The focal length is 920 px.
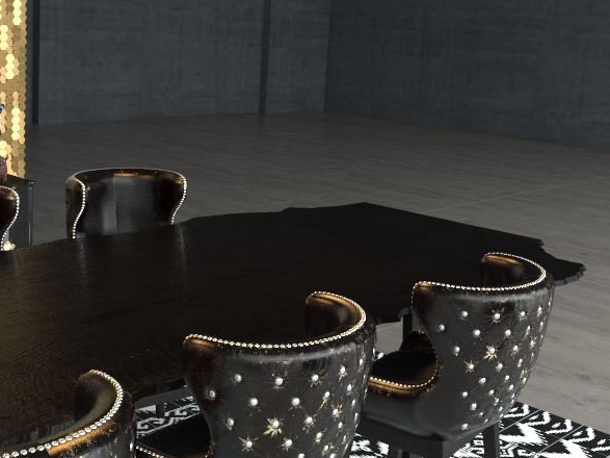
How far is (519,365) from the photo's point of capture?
245cm

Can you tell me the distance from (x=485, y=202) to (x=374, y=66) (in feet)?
26.6

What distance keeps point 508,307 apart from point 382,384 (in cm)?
40

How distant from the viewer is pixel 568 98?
577 inches

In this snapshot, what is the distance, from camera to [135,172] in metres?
3.75

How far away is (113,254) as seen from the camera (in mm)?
3110

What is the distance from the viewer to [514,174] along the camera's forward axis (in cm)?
1151

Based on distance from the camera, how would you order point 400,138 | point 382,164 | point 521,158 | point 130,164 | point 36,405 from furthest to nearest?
1. point 400,138
2. point 521,158
3. point 382,164
4. point 130,164
5. point 36,405

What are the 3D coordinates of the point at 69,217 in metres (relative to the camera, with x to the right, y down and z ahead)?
(-0.90, -0.05, 3.49)

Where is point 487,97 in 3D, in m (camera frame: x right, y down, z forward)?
(3.11, -2.24, 15.63)

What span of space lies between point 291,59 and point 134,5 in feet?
12.0

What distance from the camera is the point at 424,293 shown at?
2.38m

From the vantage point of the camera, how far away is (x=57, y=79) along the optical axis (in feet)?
44.3

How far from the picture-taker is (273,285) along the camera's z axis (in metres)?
2.87

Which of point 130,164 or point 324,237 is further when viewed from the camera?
point 130,164

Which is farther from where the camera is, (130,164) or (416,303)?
(130,164)

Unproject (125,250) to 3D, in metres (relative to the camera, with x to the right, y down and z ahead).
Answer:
(-0.62, 0.07, 3.17)

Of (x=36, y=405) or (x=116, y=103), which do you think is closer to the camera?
(x=36, y=405)

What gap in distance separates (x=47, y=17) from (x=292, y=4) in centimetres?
523

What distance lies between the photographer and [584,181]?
11.3 metres

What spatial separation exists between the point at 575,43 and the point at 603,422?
11.2 metres

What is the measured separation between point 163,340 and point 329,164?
9.09m

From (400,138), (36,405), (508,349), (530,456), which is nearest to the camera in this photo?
(36,405)
